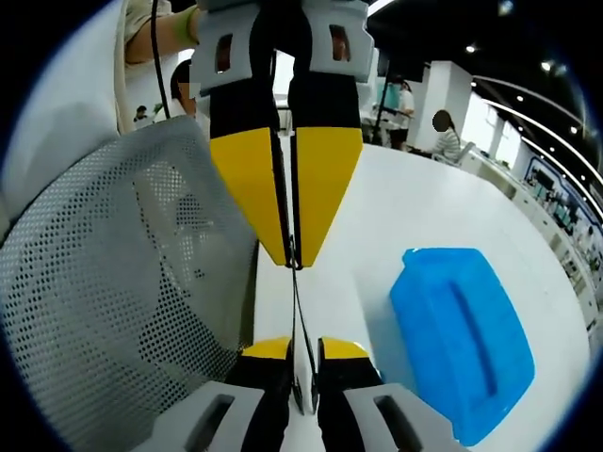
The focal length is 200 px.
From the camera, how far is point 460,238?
264 mm

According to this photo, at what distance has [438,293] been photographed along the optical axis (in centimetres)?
17.8

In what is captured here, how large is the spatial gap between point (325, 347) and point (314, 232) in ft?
0.199

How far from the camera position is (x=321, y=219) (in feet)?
0.202

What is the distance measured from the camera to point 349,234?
0.241 metres

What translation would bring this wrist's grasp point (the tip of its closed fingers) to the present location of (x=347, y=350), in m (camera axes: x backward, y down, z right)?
(0.041, -0.009, 0.017)

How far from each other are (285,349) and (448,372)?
10.8 centimetres

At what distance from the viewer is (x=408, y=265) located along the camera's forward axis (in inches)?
5.72

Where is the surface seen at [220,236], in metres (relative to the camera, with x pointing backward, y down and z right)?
(-0.175, -0.005, -0.079)

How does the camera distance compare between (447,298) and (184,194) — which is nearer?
(184,194)

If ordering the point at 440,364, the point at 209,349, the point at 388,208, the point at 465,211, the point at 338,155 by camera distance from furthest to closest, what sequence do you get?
the point at 465,211 > the point at 388,208 > the point at 209,349 > the point at 440,364 > the point at 338,155

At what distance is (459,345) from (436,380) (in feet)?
0.242

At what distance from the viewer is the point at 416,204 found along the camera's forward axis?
327mm

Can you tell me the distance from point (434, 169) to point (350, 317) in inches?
25.93

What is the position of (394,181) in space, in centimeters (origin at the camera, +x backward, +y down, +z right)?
(-39.6, -13.5, 20.1)

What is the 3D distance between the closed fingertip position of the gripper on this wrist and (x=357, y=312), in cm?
5.8

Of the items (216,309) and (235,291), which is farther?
(235,291)

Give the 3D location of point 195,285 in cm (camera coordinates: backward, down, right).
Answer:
(-13.8, 3.5, -8.6)

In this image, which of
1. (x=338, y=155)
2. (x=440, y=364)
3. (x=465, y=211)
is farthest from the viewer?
(x=465, y=211)

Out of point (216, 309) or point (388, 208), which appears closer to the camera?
point (216, 309)

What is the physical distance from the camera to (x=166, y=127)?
118mm

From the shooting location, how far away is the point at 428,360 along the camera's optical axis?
4.19 inches

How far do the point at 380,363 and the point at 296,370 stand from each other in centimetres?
6.7

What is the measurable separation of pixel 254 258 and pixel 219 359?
11.4cm

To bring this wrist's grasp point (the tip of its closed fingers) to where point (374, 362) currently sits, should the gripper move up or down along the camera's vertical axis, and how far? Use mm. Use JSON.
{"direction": "down", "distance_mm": 34}

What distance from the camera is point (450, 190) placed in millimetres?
430

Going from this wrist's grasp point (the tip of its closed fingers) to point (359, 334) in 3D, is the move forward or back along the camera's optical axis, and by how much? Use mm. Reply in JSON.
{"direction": "forward", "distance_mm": 23}
